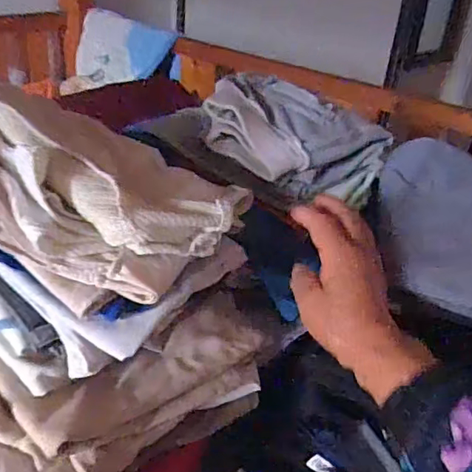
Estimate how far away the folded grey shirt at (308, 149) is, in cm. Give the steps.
Opposite edges: (204, 100), (374, 181)
Physical size ≈ 19.8 cm
Size in the image = sqrt((374 - 204)^2 + (181 - 100)^2) = 188 px
Focal length ≈ 540 px
Depth = focal length * physical size / size in the image = 540 * 19.8 / 188 = 56.9 cm
